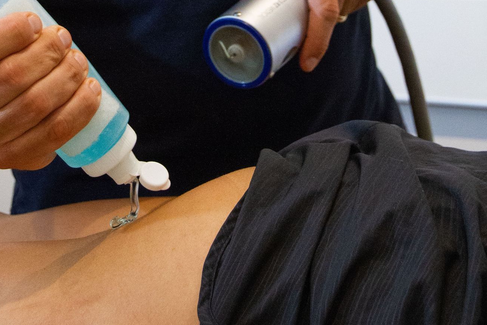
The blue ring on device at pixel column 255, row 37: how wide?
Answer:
~5cm
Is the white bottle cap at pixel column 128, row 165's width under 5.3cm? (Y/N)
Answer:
Y
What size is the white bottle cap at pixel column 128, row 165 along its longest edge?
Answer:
~5cm
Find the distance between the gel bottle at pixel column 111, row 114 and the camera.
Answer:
~60cm
